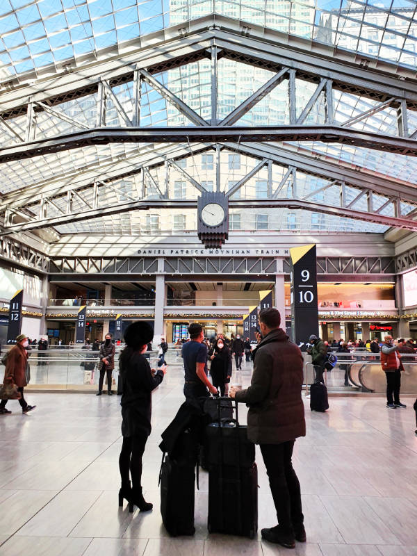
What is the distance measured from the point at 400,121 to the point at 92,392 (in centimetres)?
1430

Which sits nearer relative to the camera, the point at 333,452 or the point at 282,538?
the point at 282,538

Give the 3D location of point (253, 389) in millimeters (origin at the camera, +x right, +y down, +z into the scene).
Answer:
(363, 904, 3000)

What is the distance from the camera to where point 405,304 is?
117ft

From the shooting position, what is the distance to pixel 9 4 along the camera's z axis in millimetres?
12594

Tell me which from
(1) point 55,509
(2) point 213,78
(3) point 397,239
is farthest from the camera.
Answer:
(3) point 397,239

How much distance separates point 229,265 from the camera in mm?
37531

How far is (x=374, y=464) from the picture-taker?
16.2 ft

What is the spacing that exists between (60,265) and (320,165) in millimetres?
28313

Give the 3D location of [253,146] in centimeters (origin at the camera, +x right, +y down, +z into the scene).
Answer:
(298, -876, 2462)

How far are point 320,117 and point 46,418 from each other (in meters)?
18.9

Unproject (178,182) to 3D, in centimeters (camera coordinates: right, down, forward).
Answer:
(-284, -918, 3553)

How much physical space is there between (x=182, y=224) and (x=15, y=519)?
35336 mm

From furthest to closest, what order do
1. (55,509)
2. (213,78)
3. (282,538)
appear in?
(213,78)
(55,509)
(282,538)

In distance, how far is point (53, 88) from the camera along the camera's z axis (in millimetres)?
14750

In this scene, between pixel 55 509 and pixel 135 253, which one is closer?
pixel 55 509

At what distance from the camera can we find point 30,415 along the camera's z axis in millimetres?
7910

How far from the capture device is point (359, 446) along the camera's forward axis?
580 cm

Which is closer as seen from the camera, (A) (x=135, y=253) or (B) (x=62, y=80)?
(B) (x=62, y=80)

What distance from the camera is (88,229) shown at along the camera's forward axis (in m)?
38.4

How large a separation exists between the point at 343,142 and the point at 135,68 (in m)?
8.30

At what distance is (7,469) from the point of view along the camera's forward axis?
15.3 feet

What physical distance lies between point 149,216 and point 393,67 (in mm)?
26867
